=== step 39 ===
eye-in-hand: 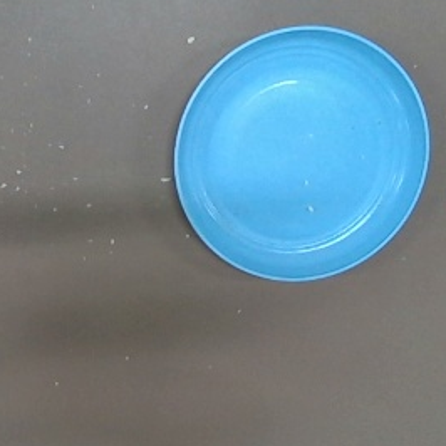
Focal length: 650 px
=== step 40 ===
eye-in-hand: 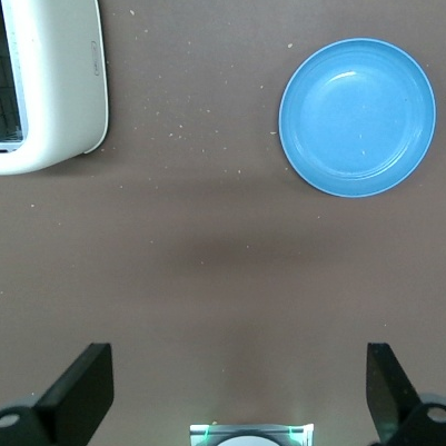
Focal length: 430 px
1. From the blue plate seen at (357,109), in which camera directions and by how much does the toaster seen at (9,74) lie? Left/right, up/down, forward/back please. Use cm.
left: 36.5; up: 0.9; back: 14.1
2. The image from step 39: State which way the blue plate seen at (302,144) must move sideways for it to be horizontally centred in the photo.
left
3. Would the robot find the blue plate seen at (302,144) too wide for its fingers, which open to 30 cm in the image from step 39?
No.
